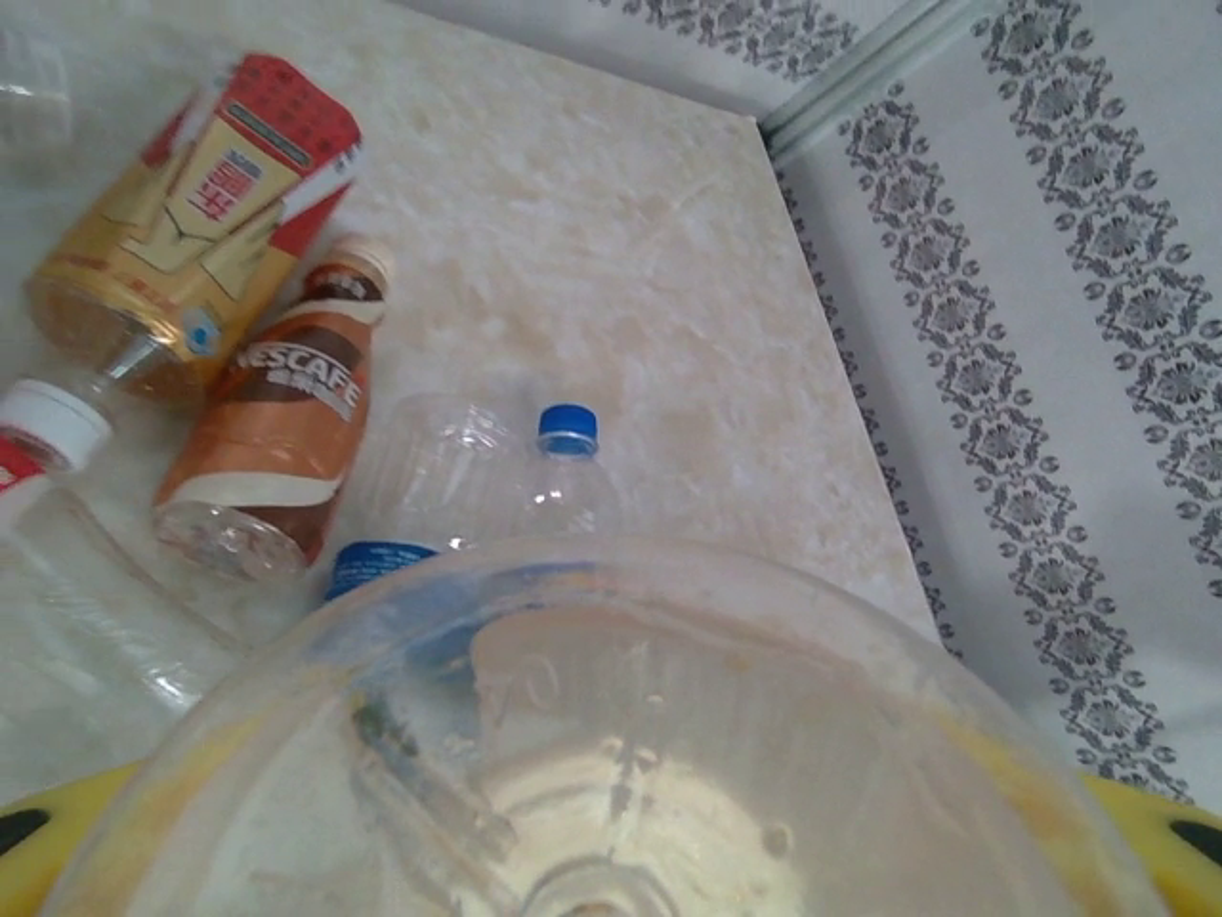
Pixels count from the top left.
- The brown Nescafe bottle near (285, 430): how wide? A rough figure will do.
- 56 mm.
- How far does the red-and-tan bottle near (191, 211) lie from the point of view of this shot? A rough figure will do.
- 264 mm.
